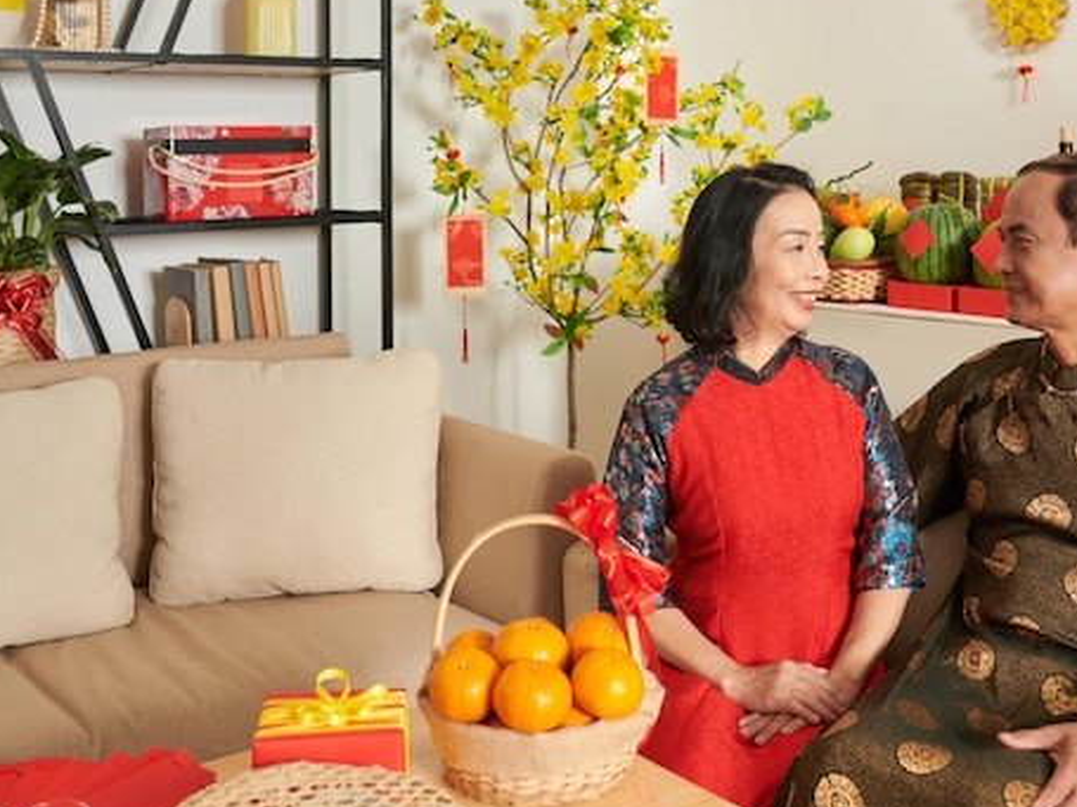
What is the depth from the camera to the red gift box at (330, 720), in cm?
168.0
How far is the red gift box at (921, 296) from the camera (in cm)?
345.6
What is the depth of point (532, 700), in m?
1.64
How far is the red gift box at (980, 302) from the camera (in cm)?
334.8
